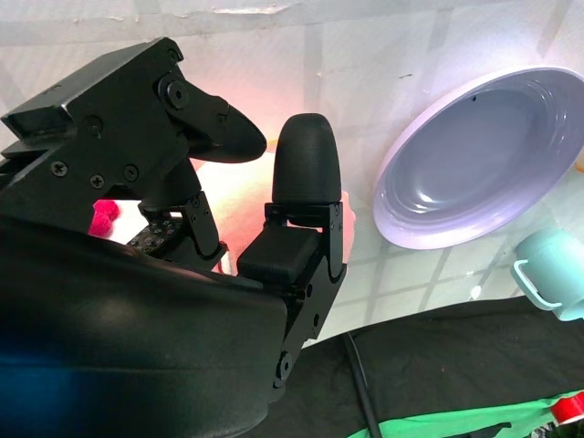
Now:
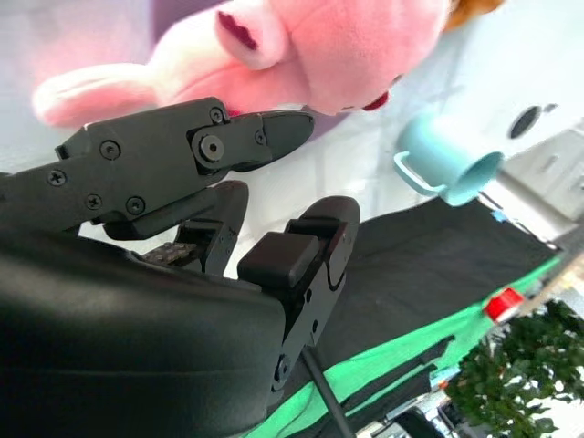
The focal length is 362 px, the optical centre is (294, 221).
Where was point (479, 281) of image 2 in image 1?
[551, 377]
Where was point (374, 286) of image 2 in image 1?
[441, 353]
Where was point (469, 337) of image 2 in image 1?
[523, 428]
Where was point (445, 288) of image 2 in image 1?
[513, 374]
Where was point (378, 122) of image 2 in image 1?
[507, 230]
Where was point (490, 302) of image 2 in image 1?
[558, 402]
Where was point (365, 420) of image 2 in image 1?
out of view
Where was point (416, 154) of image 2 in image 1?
[536, 266]
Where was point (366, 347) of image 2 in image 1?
[423, 411]
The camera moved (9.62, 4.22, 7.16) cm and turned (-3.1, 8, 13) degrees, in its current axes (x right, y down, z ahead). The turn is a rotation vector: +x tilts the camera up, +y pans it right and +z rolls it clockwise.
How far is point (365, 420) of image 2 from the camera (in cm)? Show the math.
Match in image 1: out of view, so can't triangulate
Estimated depth ≈ 100.9 cm
